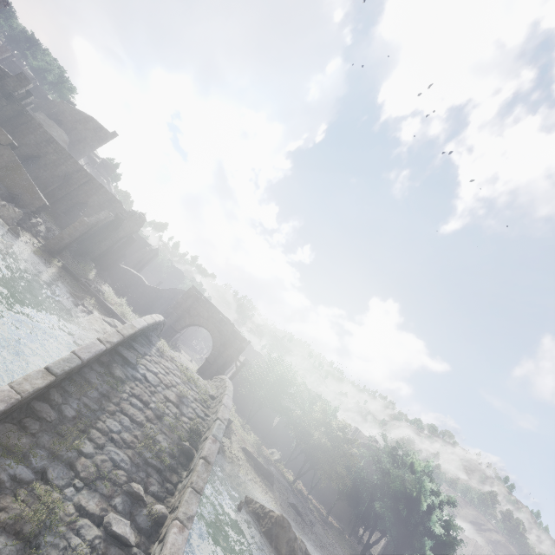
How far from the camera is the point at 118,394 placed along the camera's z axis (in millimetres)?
6801

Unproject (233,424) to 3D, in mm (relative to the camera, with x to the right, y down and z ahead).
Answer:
(-4199, 14095, 26609)

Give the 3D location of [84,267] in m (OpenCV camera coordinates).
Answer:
(-17.62, -0.91, 25.34)

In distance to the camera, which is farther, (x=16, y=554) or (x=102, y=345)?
(x=102, y=345)

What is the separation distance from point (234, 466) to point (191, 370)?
13536mm

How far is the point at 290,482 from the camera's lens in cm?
2820

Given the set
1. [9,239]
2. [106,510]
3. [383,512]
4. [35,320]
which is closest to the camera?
[106,510]

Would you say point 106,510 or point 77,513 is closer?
point 77,513

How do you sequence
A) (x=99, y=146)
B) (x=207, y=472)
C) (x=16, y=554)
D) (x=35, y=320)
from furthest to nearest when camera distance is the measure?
1. (x=99, y=146)
2. (x=35, y=320)
3. (x=207, y=472)
4. (x=16, y=554)

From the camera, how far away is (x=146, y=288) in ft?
113

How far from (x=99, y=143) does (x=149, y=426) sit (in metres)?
78.2

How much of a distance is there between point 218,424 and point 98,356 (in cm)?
362

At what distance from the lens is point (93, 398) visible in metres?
6.24

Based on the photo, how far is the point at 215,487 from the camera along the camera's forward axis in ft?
53.3

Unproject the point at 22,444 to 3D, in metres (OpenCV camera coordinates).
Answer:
(-4.31, 2.83, 4.70)

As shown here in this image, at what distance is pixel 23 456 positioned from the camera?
4.58 metres

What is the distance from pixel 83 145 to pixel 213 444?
258 feet

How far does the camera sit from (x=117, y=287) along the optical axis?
30.8 m

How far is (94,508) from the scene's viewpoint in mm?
4773

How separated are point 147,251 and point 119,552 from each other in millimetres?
40294

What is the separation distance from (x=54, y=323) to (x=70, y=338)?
2021mm

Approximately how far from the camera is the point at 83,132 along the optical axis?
62812 mm

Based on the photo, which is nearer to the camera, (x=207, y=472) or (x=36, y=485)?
(x=36, y=485)
